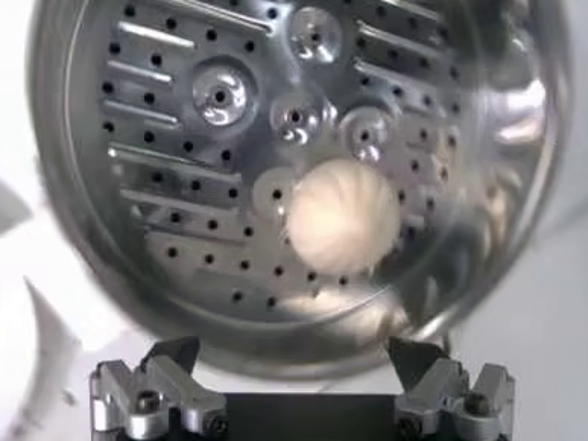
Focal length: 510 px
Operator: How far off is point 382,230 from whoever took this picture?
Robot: Point 382,230 sits about 320 millimeters away.
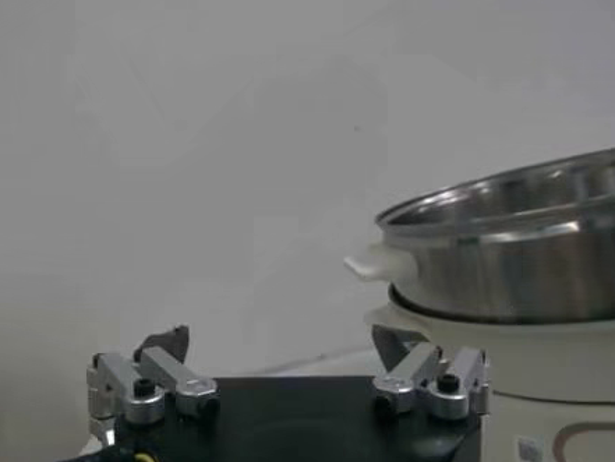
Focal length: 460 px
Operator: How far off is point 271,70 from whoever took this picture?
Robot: Point 271,70 sits about 675 millimeters away.
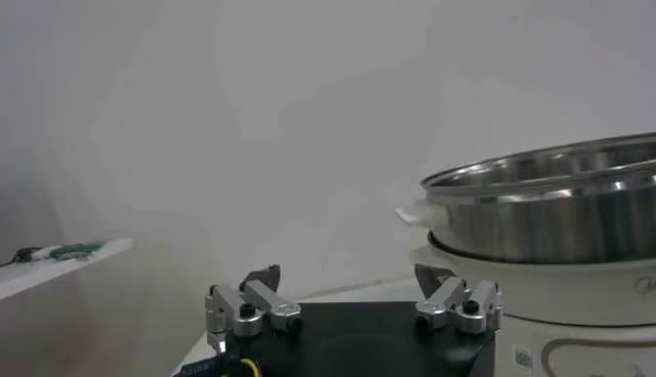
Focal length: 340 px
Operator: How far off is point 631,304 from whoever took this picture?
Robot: Point 631,304 sits about 267 millimeters away.
